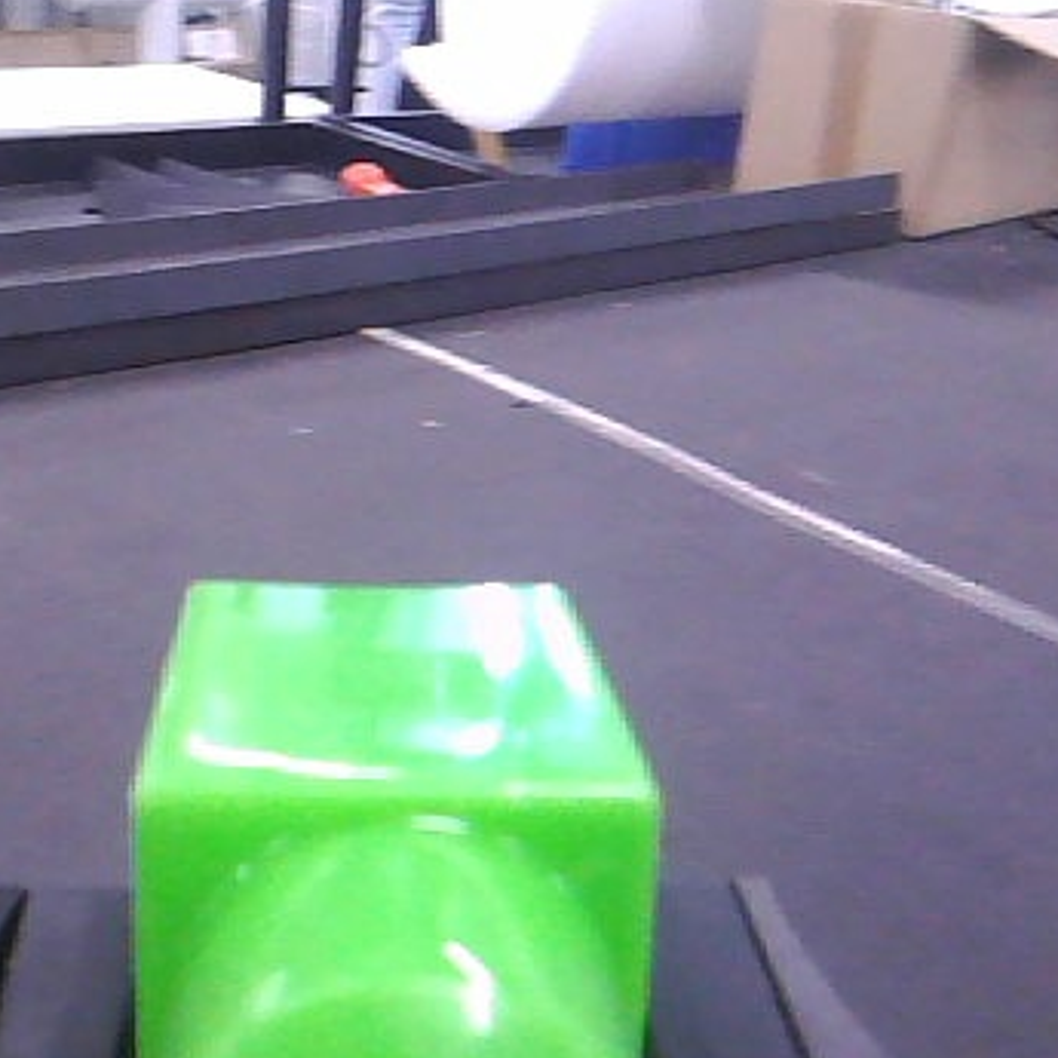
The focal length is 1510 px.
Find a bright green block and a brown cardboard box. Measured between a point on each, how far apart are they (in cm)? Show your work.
Bright green block: pixel (397, 801), depth ≈ 9.7 cm
Brown cardboard box: pixel (872, 81), depth ≈ 158.5 cm
Gap in the image plane ≈ 74.3 cm
Depth gap = 158.5 - 9.7 = 148.8 cm
Total distance = √(gap in the image plane² + depth gap²) = √(74.3² + 148.8²) = 166.3 cm
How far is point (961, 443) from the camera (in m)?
1.137
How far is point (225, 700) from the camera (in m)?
0.109
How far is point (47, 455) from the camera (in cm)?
102.2
